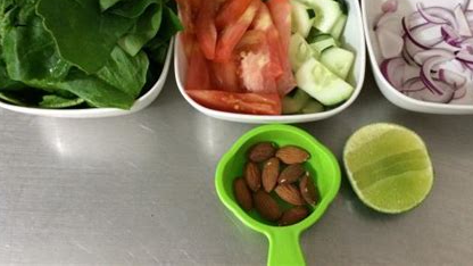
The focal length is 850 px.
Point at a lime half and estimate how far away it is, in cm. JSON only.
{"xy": [388, 167], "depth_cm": 49.5}
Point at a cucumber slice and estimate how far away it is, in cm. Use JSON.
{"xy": [322, 83], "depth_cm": 50.3}
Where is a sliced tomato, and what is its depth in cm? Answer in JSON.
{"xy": [284, 38], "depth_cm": 51.6}
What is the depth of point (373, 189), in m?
0.50
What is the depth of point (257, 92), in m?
0.51
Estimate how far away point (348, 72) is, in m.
0.51
